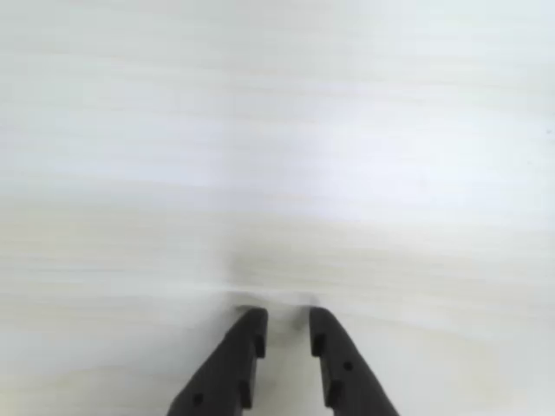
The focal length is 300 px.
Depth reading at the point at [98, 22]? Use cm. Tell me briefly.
Approximately 12.6 cm.
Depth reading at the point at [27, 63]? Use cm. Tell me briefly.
Approximately 12.7 cm.
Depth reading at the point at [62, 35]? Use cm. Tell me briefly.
Approximately 12.6 cm.
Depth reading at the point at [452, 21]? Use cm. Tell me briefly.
Approximately 12.6 cm.
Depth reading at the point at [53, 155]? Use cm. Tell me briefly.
Approximately 12.8 cm.
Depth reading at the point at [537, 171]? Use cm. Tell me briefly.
Approximately 12.7 cm.
